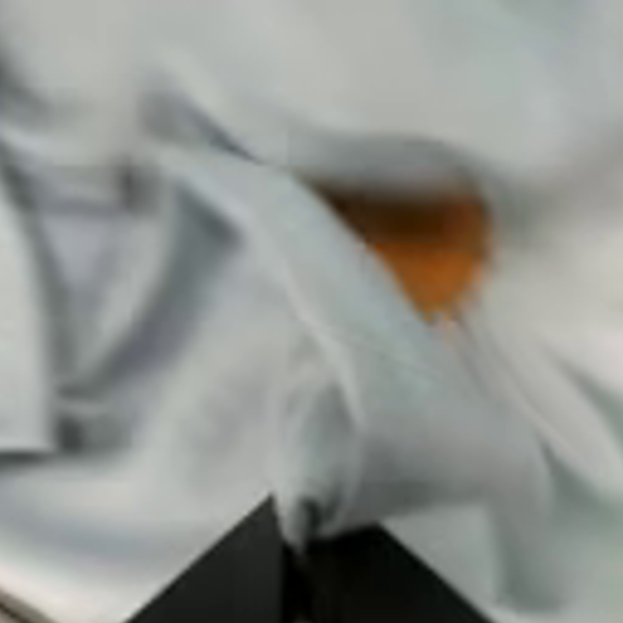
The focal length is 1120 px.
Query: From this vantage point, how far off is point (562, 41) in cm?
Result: 18.9 centimeters.
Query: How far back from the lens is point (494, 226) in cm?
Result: 21.6 centimeters.
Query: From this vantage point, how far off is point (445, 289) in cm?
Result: 22.9 centimeters.
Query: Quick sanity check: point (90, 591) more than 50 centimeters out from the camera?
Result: No.
